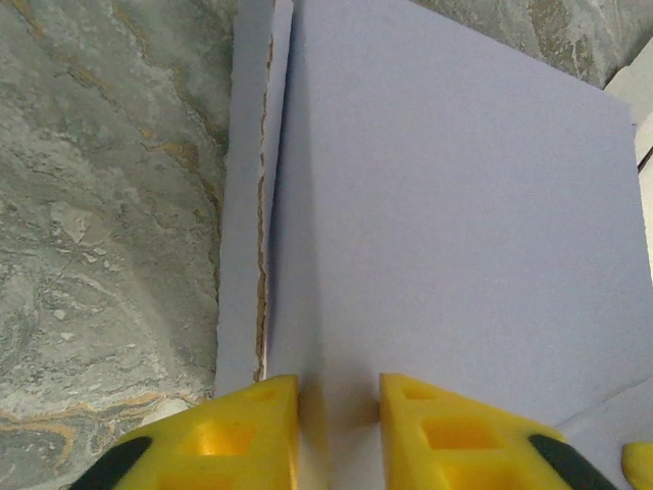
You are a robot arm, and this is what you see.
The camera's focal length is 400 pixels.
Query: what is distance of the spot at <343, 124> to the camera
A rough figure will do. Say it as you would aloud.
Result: Ten centimetres
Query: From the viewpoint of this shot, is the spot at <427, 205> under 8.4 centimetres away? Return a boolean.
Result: False
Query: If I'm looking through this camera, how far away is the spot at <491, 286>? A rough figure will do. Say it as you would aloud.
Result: Twelve centimetres
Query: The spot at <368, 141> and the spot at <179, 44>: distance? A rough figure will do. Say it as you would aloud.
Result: Six centimetres
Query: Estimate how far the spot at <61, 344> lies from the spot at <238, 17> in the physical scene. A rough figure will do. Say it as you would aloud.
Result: Ten centimetres
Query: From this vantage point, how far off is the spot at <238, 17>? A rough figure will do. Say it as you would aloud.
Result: Eleven centimetres
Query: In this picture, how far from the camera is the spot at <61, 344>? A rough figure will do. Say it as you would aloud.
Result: Eleven centimetres
